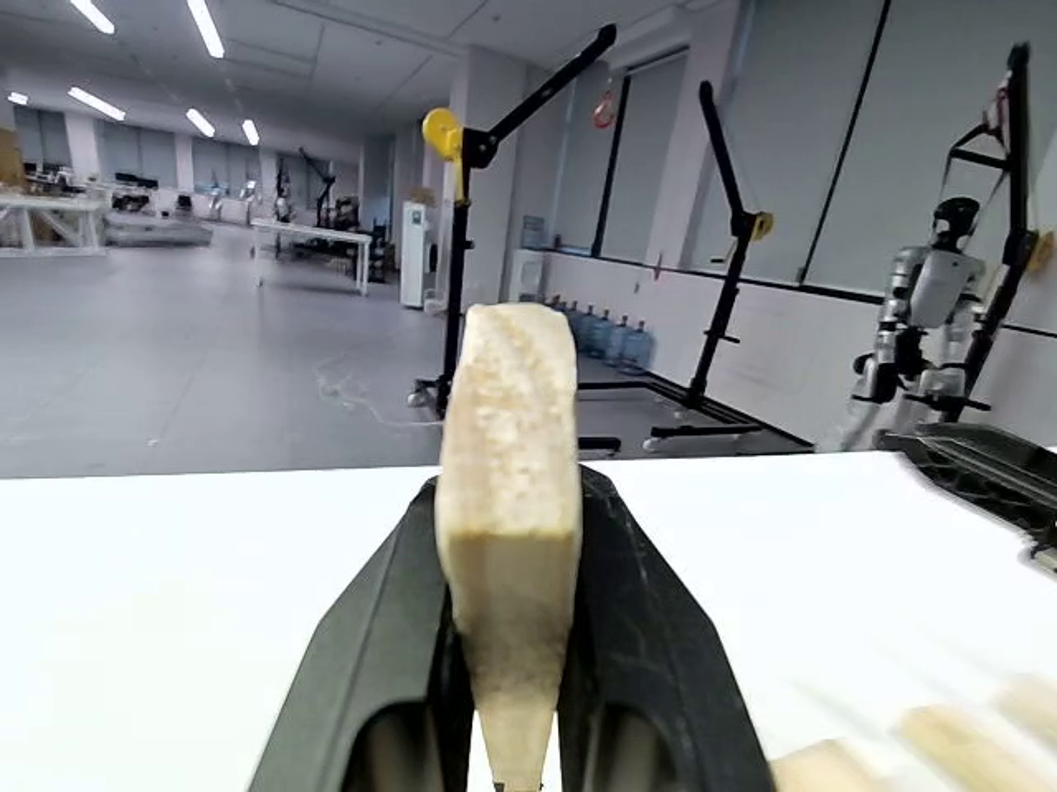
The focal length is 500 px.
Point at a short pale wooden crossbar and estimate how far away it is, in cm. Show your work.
Location: (507, 495)
Endpoints: (438, 547), (580, 547)
Apparent size = 580 - 438 = 142 px
Physical size ≈ 1.6 cm
Depth = focal length × physical size / apparent size = 500 × 1.6 / 142 = 5.6 cm
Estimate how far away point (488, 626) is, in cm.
6.0
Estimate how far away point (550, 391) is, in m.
0.065
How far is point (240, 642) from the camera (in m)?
0.291
